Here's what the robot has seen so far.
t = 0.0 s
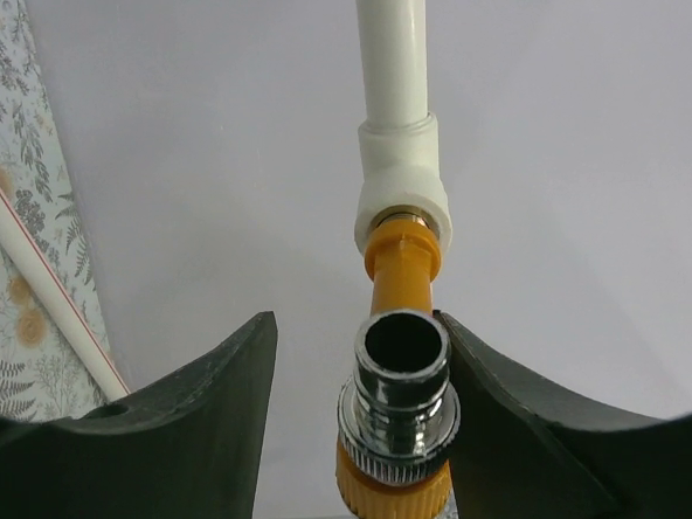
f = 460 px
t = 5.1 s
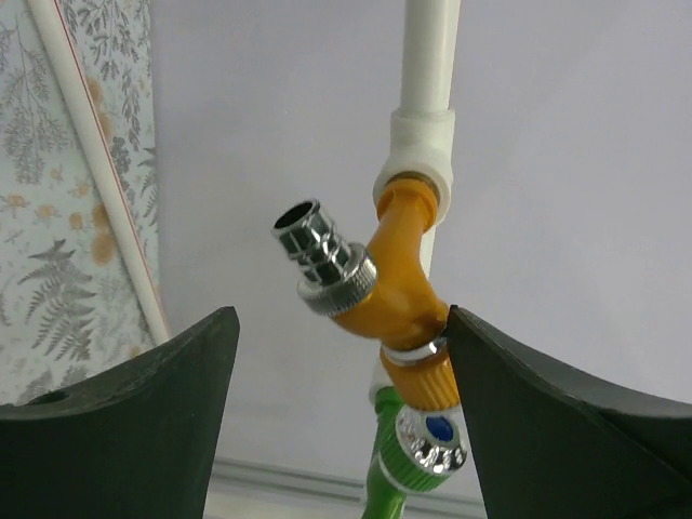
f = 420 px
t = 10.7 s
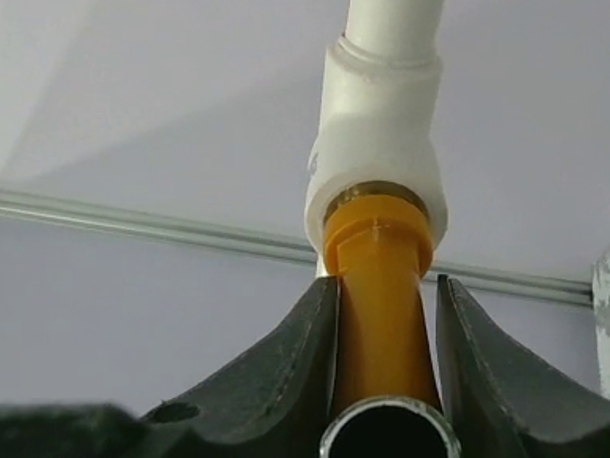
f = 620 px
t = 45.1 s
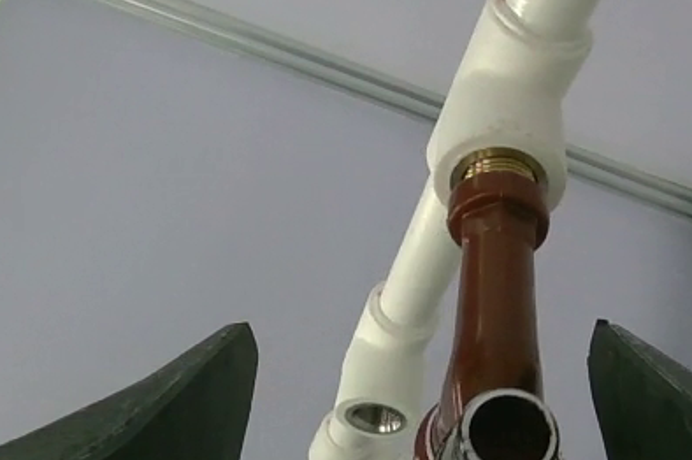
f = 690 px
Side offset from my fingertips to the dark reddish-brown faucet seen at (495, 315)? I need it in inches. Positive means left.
-0.7
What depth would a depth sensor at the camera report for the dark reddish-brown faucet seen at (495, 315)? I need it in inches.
6.0
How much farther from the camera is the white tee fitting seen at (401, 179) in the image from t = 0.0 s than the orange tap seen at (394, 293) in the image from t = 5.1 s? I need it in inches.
1.8
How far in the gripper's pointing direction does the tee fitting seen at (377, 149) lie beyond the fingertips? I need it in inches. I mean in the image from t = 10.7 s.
1.4
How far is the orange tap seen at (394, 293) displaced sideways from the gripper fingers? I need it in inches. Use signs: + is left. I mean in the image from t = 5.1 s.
-0.7
